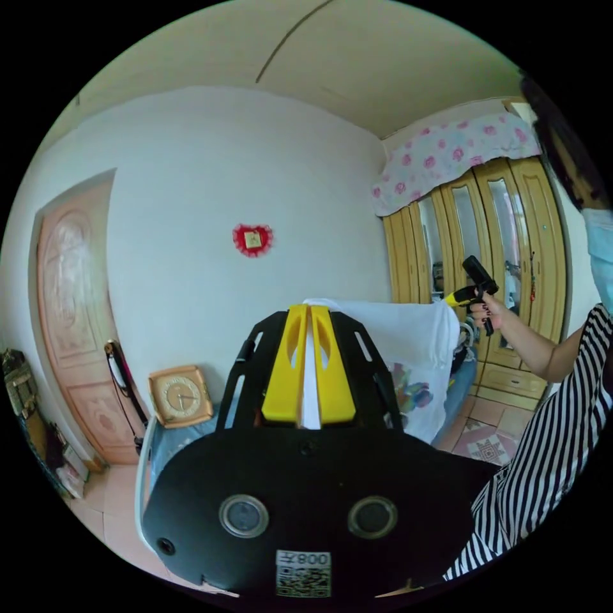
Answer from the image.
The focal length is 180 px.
Query: What is the distance between the camera and the point at (341, 439)?
(a) 0.02 m
(b) 0.05 m
(c) 0.03 m
(d) 0.07 m
Result: b
Query: What's the depth of the point at (321, 435) in this frame?
(a) 0.16 m
(b) 0.09 m
(c) 0.28 m
(d) 0.05 m
Result: d
Query: From where this photo was taken, how far away is the point at (335, 434)?
(a) 0.05 m
(b) 0.03 m
(c) 0.02 m
(d) 0.01 m
Result: a
